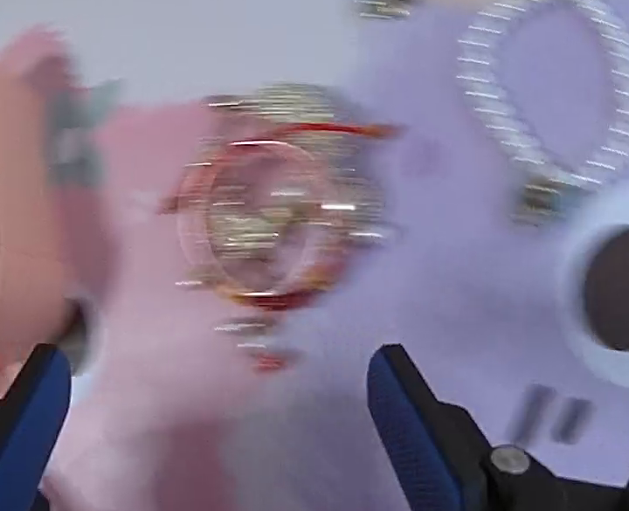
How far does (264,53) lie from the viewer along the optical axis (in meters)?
0.226

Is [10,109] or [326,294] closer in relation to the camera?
[326,294]

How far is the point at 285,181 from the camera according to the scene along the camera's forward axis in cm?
20.7

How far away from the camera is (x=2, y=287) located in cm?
20.7

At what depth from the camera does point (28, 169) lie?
0.821 ft

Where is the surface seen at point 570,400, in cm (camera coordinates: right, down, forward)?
(8.7, 4.9, 16.0)

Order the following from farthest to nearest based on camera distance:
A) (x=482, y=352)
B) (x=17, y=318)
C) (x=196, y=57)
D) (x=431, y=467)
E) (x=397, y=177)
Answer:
(x=196, y=57) > (x=17, y=318) > (x=397, y=177) > (x=482, y=352) > (x=431, y=467)

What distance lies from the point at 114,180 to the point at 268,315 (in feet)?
0.358

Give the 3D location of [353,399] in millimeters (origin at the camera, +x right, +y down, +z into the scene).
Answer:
(15, 52, 189)

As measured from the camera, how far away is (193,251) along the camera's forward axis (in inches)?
8.85

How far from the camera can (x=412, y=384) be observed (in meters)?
0.101

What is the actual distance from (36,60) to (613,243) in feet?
1.097

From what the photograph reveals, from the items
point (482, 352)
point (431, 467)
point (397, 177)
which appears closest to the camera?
point (431, 467)

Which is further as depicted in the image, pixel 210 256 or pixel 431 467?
pixel 210 256

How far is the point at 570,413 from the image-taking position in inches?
6.28

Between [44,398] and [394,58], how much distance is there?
0.175 m

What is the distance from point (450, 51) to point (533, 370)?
0.120m

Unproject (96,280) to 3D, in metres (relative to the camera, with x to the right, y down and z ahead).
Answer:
(-0.105, 0.013, 0.244)

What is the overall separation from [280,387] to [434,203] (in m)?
0.089

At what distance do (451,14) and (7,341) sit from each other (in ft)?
0.823

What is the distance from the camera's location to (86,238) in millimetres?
251

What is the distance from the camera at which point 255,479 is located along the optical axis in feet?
0.650

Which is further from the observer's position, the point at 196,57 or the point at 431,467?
the point at 196,57
